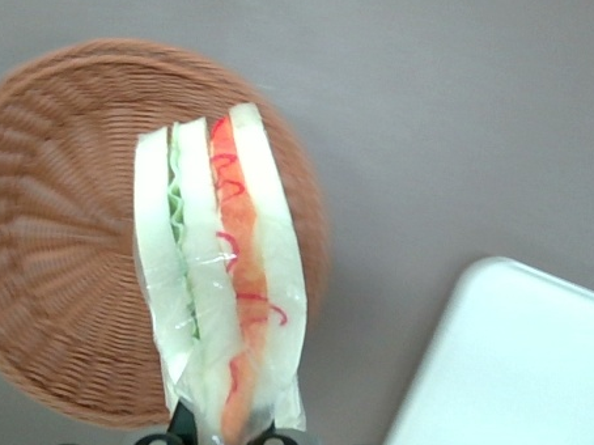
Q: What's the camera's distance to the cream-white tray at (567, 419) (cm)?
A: Approx. 44.9 centimeters.
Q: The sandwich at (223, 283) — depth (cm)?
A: Approx. 15.5 centimeters.
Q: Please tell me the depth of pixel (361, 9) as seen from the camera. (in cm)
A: Approx. 40.6 centimeters.
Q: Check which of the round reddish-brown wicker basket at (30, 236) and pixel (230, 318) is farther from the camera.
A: The round reddish-brown wicker basket at (30, 236).
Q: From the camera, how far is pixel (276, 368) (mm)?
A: Approx. 143 millimeters.
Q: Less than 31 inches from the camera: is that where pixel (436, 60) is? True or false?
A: True.
